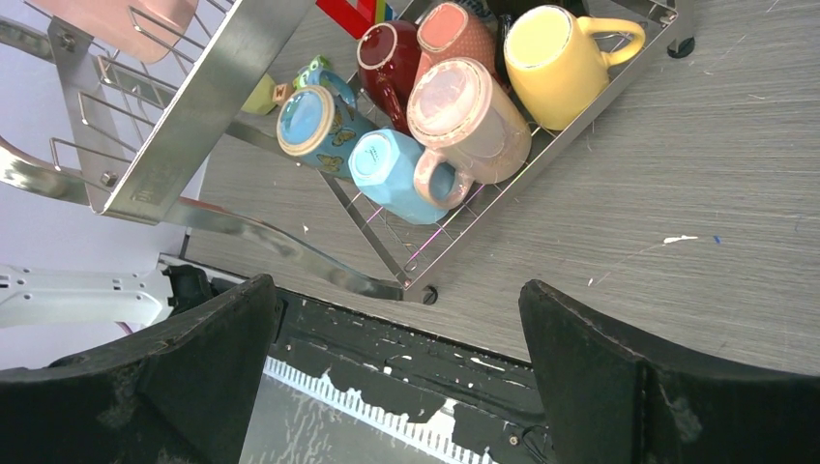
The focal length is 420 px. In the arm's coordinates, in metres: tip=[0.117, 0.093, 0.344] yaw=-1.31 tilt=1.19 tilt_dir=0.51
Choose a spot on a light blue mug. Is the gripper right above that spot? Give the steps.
Light blue mug: at (323, 125)
Going straight down, the gripper lands at: (576, 321)
Gap right in the picture ≈ -0.206 m
Gap up in the picture ≈ 0.205 m
Picture right, in the arm's axes = (cos(yaw), sin(yaw)) = (cos(-1.31), sin(-1.31)) = (0.258, -0.966)
Picture up, in the arm's axes = (-sin(yaw), cos(yaw)) = (0.966, 0.258)
Move = gap right × picture right + gap up × picture up = -0.206 × (0.258, -0.966) + 0.205 × (0.966, 0.258) = (0.145, 0.252) m
Goal = tip + move = (0.117, 0.093) + (0.145, 0.252) = (0.262, 0.345) m
Length of the move = √(0.145² + 0.252²) = 0.291 m
Lined up (within 0.02 m)? 0.291 ≥ 0.02, so no
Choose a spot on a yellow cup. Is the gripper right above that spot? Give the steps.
Yellow cup: at (556, 60)
Going straight down, the gripper lands at: (576, 321)
Gap right in the picture ≈ 0.031 m (measured parallel to the ground, though from here the point appears left of the landing spot)
Gap up in the picture ≈ 0.199 m
Picture right, in the arm's axes = (cos(yaw), sin(yaw)) = (cos(-1.31), sin(-1.31)) = (0.258, -0.966)
Picture up, in the arm's axes = (-sin(yaw), cos(yaw)) = (0.966, 0.258)
Move = gap right × picture right + gap up × picture up = 0.031 × (0.258, -0.966) + 0.199 × (0.966, 0.258) = (0.200, 0.021) m
Goal = tip + move = (0.117, 0.093) + (0.200, 0.021) = (0.317, 0.114) m
Length of the move = √(0.200² + 0.021²) = 0.201 m
Lined up (within 0.02 m)? 0.201 ≥ 0.02, so no
